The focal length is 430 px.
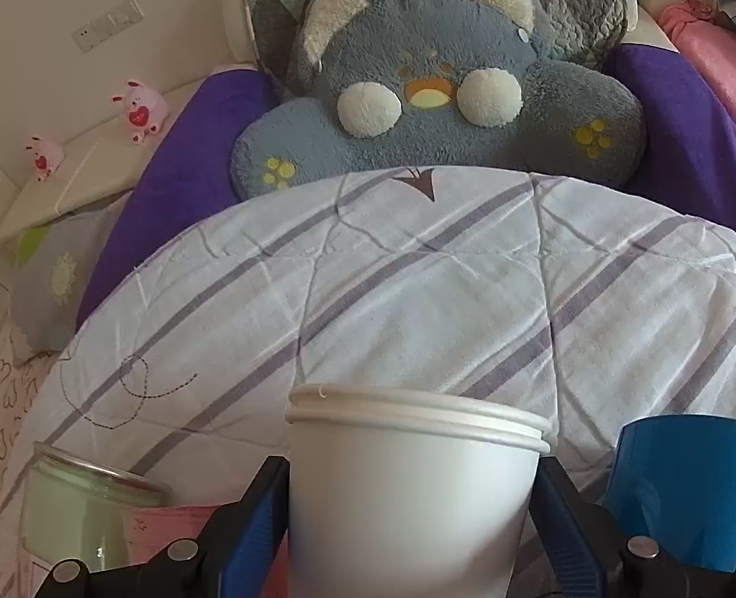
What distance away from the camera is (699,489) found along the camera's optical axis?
0.074m

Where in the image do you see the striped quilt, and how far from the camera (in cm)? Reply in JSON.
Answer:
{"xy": [417, 296], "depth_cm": 18.8}

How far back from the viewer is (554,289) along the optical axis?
0.570ft

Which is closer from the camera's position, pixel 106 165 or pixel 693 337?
pixel 693 337

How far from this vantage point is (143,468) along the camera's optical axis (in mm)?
180

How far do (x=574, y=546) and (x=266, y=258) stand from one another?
0.648 feet

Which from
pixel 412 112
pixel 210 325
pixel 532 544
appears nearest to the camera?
pixel 532 544

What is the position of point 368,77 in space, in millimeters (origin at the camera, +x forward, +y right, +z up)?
(587, -6, 335)

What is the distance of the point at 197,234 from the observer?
254mm

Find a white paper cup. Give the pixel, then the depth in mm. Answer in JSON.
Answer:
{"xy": [409, 562], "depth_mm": 77}

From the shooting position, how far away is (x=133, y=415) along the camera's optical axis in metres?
0.197

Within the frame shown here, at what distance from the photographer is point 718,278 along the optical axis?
15.3 centimetres

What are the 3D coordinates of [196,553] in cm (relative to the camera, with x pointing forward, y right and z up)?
(6.8, -3.5, -4.8)

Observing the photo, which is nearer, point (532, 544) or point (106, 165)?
point (532, 544)

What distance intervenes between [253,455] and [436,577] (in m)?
0.113

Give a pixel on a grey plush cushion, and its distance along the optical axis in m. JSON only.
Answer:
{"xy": [437, 88], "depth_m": 0.569}

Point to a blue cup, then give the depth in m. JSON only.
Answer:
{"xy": [703, 493], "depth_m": 0.073}

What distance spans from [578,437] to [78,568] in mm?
161

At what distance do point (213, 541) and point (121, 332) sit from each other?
19.9cm

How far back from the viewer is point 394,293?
7.55 inches

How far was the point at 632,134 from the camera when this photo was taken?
469 mm
